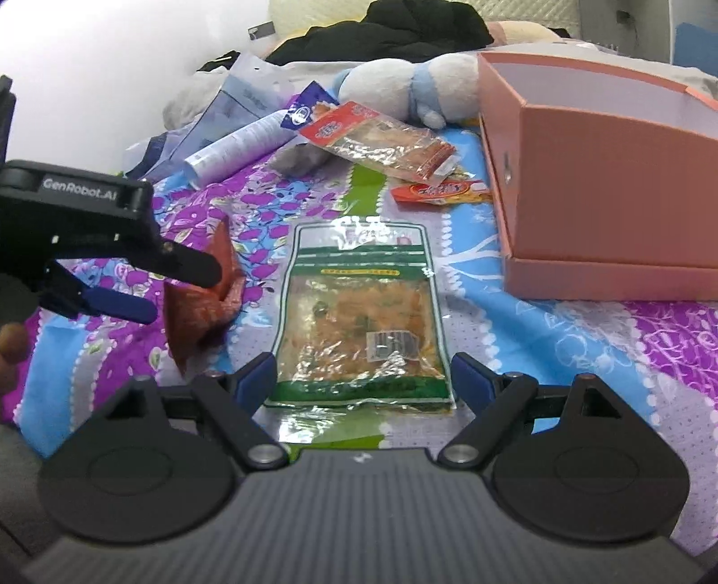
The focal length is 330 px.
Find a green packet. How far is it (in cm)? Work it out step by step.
Position in the image: (360, 335)
Endpoints: (280, 313), (438, 309)
Span in pixels = sqrt((438 - 280)**2 + (313 - 309)**2) = 158 px
Real span ~ 9.5 cm
Depth = focal length * real span / span in pixels = 330 * 9.5 / 158 = 19.8 cm
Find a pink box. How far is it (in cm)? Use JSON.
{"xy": [601, 159], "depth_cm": 12.3}
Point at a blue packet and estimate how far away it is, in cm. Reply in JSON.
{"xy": [315, 100], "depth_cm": 39.5}
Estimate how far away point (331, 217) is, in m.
0.299
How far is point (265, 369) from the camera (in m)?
0.116
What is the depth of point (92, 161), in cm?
91.8
